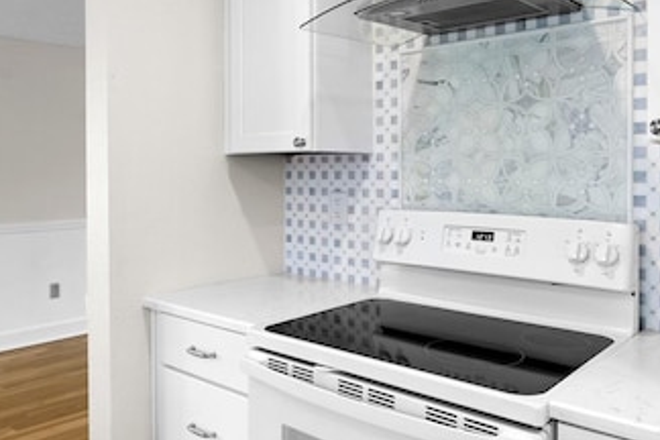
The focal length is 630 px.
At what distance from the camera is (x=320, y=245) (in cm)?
239

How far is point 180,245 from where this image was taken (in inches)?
84.3

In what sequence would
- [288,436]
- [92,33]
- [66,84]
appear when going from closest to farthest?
[288,436], [92,33], [66,84]

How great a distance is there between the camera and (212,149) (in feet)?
7.31

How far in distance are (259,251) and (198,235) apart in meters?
0.30

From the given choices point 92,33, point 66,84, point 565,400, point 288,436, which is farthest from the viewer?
point 66,84

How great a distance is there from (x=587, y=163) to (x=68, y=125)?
410 centimetres

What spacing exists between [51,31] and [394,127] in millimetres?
3303

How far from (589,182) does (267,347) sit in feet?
3.12

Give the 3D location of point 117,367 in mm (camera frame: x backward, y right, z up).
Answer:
(-1972, -661, -451)

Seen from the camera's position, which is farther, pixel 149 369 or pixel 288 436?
pixel 149 369

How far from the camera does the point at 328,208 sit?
7.69 feet

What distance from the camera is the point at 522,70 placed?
1.82 metres

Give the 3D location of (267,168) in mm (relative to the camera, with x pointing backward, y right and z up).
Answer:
(-2443, -245, 207)

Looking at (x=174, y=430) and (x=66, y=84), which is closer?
(x=174, y=430)

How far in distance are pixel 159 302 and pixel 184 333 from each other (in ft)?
0.45

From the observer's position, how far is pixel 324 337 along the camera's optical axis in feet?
5.22

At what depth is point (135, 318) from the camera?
6.60ft

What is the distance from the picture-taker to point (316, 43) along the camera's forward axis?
1.98 meters

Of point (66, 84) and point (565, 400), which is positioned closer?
point (565, 400)

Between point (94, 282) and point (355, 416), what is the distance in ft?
3.31

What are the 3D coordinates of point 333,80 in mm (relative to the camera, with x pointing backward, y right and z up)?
(-2045, 7, 461)

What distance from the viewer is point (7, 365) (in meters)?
4.05
